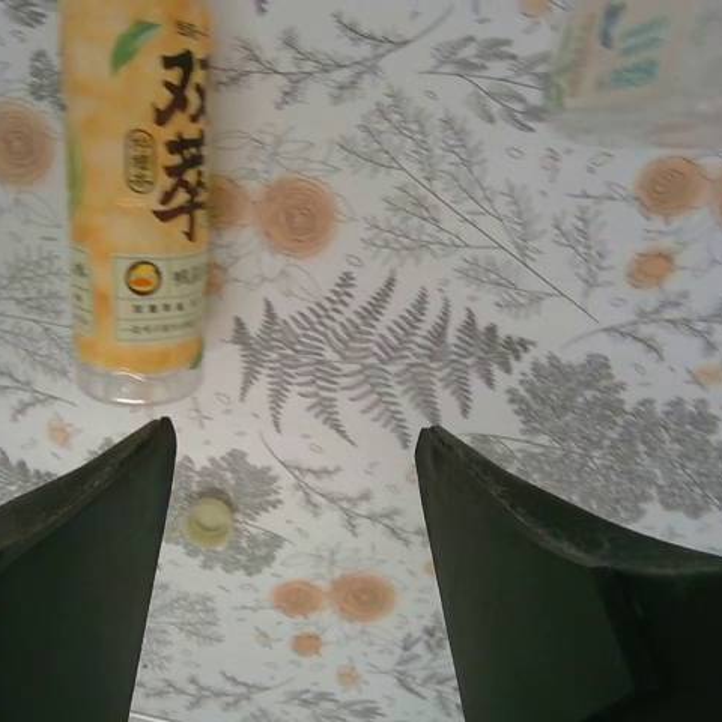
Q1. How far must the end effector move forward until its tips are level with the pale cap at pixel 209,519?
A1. The pale cap at pixel 209,519 is 7.7 cm ahead.

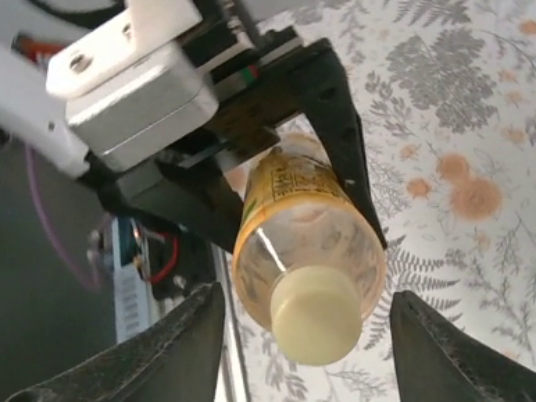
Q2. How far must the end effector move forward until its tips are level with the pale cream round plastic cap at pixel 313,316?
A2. The pale cream round plastic cap at pixel 313,316 is 0.9 cm ahead.

